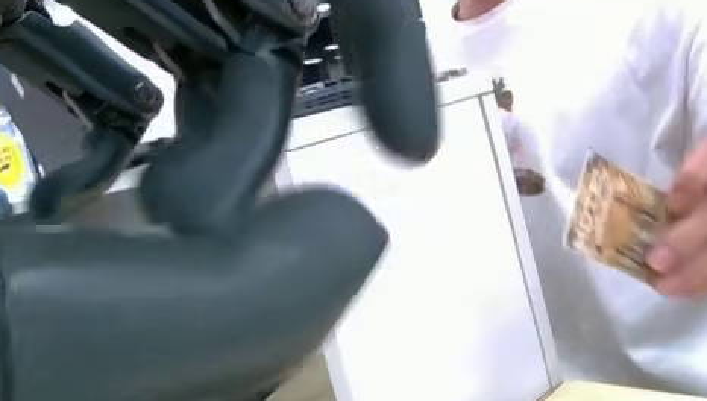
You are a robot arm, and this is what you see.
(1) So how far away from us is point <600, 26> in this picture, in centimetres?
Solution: Looks like 66.3 centimetres.
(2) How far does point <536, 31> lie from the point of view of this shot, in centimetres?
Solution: Its depth is about 69.7 centimetres.
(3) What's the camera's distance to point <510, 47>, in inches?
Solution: About 28.1 inches from the camera.
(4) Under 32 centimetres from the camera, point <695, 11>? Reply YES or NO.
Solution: NO
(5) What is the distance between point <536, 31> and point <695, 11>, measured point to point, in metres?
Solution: I'd say 0.148 metres.
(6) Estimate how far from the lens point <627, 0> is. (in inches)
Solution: About 25.7 inches from the camera.
